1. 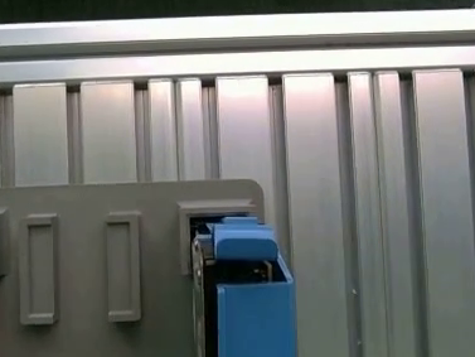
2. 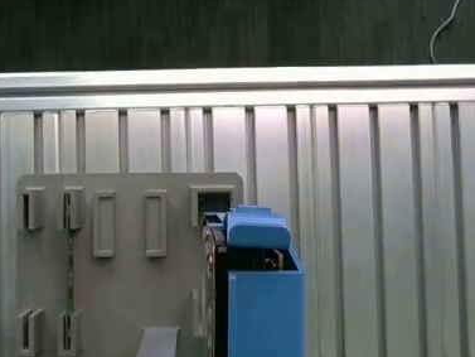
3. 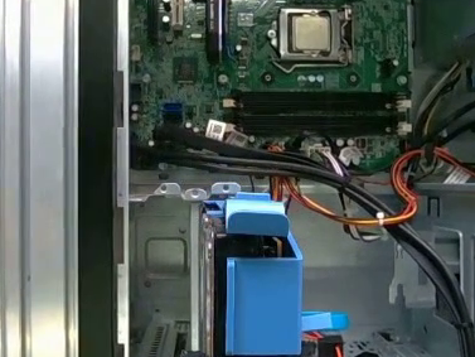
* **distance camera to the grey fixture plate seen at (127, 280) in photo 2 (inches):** 17.7
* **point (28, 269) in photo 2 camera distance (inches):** 17.5
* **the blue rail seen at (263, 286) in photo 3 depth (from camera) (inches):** 5.1
